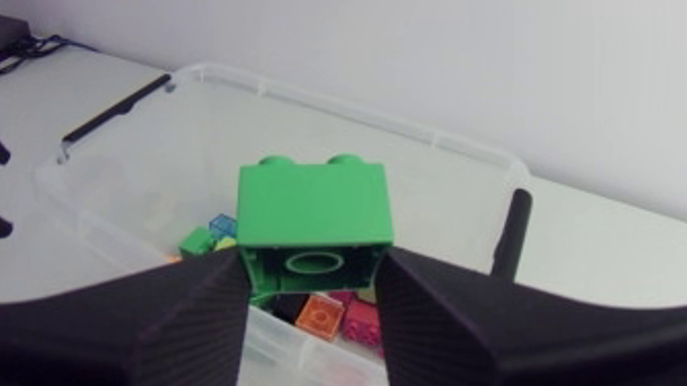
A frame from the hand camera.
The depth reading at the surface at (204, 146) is 40.0 centimetres.
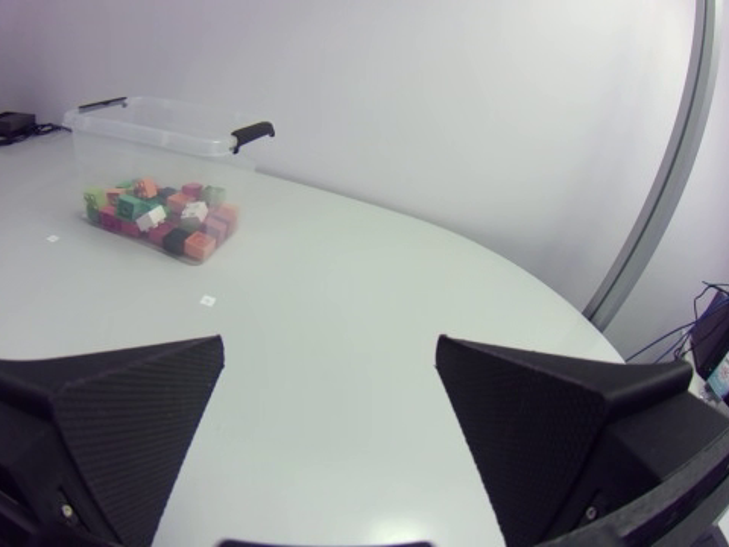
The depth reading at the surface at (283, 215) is 60.9 centimetres.
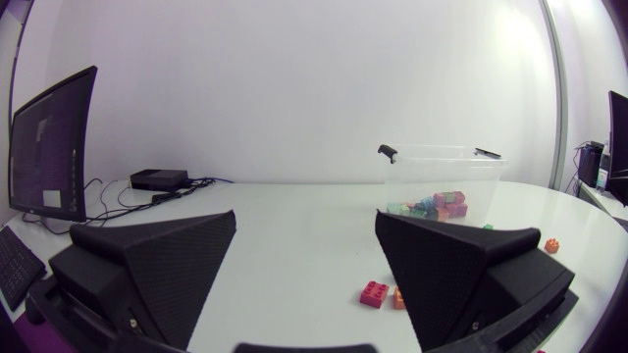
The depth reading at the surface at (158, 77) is 75.9 centimetres.
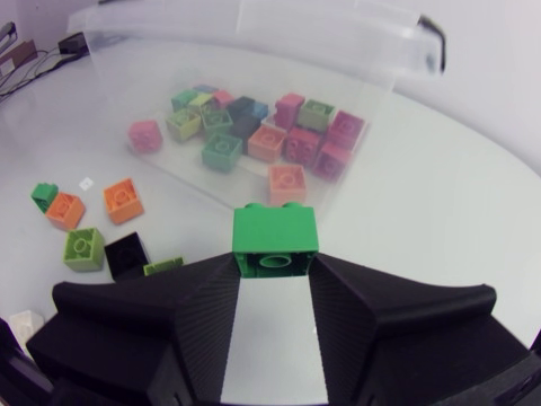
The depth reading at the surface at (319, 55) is 7.5 centimetres.
